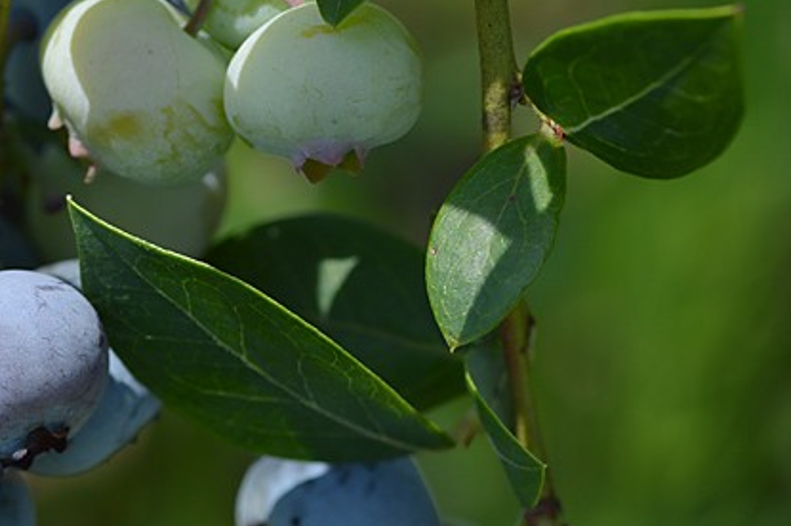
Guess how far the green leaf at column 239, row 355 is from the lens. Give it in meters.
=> Approximately 0.179 m.
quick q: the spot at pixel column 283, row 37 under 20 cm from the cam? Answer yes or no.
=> Yes.
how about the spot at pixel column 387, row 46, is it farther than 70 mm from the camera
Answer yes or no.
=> Yes.
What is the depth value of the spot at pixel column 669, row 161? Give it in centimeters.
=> Approximately 15.6 cm.
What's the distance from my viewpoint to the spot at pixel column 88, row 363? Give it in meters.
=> Approximately 0.166 m.
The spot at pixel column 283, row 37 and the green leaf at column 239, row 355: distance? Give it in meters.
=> Approximately 0.026 m.
